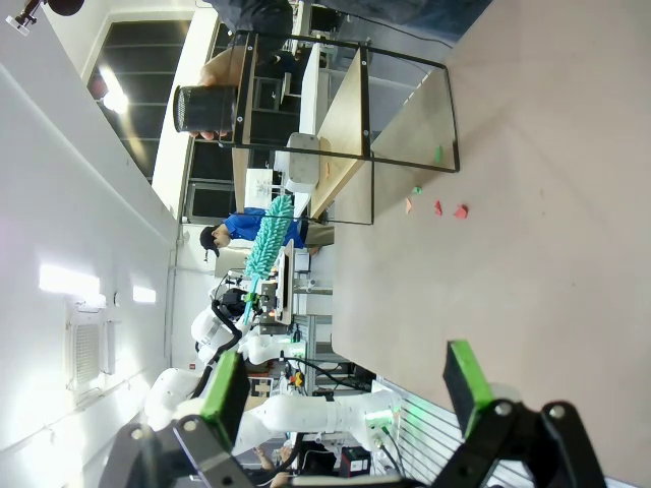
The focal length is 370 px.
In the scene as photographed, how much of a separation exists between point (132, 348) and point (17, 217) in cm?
240.5

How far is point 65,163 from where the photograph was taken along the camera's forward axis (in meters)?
2.115

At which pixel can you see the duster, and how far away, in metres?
(267, 239), 1.097 metres

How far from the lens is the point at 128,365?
3455mm

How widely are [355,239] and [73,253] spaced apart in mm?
2410

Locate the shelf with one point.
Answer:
(346, 113)

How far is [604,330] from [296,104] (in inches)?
215.86

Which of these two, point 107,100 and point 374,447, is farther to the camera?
point 107,100

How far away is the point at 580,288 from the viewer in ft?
0.969

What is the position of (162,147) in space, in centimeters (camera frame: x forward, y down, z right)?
(476.7, -149.7, -235.9)

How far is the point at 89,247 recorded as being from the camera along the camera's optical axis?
2.624 metres

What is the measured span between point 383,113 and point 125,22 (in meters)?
5.464

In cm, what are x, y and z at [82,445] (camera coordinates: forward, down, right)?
(224.2, 160.5, -201.3)

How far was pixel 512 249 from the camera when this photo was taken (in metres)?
0.407

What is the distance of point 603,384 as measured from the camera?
0.248m

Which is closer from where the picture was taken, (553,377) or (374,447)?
(553,377)

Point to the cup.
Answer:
(209, 111)

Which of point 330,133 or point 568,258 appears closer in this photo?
point 568,258

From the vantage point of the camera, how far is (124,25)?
468.4 centimetres

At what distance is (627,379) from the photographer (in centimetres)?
22.2
